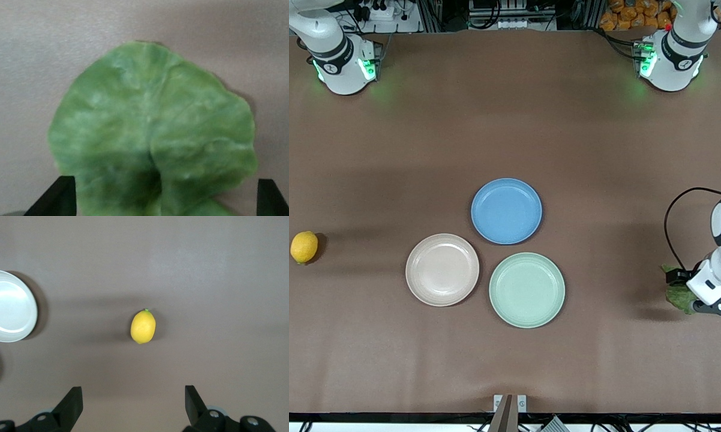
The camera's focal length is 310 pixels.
[request] How far are the tips of the gripper jaws from the leaf @ <156, 146>?
[reply] 0.027 m.
